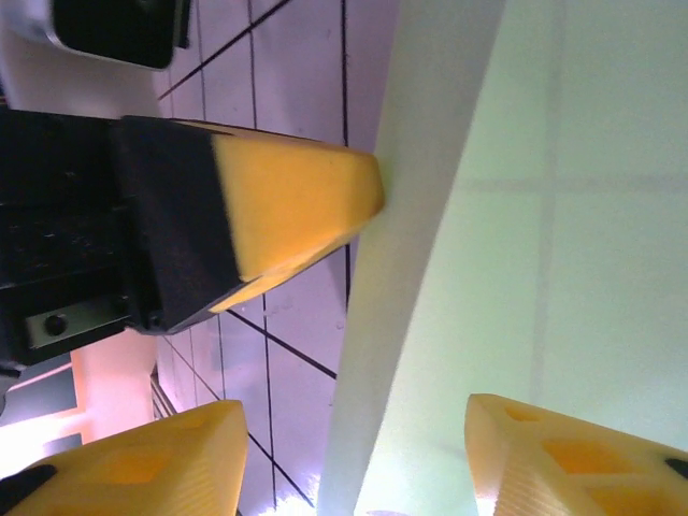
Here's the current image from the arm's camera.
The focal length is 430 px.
The camera is separated from the spot at pixel <460, 255> by 0.151 m.
The camera is separated from the spot at pixel <232, 276> by 0.101 m.
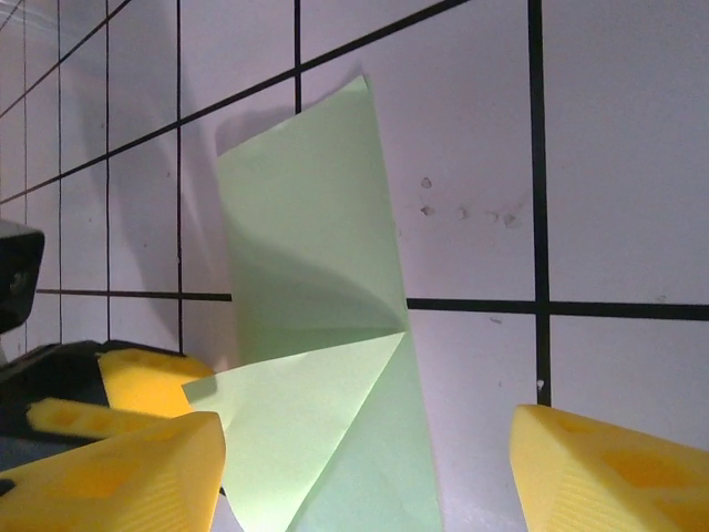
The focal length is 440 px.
The camera is separated from the spot at pixel <643, 53> by 0.110 m.
The camera is separated from the spot at pixel <53, 270> by 0.389 m.
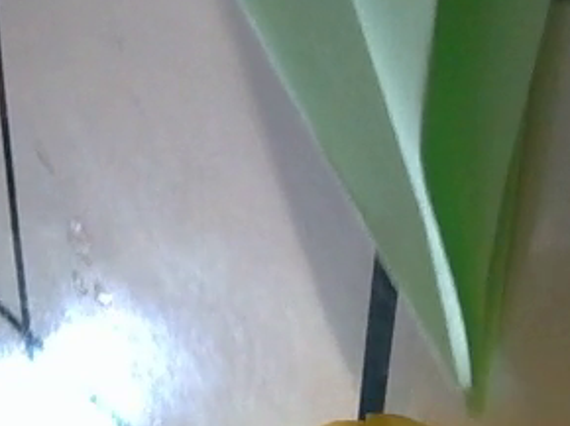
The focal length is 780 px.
The camera is separated from the spot at pixel <0, 173> by 0.168 m.
The camera is separated from the spot at pixel <152, 124> by 0.118 m.
